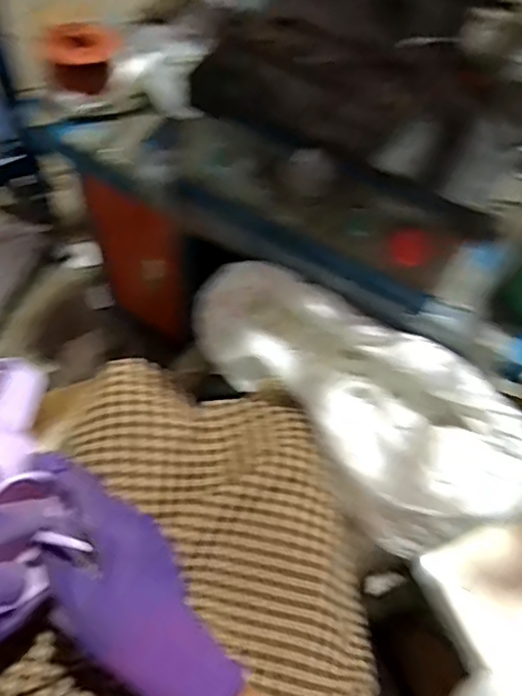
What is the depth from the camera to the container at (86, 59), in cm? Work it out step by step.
Edges: (43, 44), (119, 44)
Physical size parallel to the image plane ≈ 10.2 cm
Apparent size = 119 − 43 = 76 px
Focal length ≈ 550 px
Depth = focal length × physical size / apparent size = 550 × 10.2 / 76 = 73.8 cm
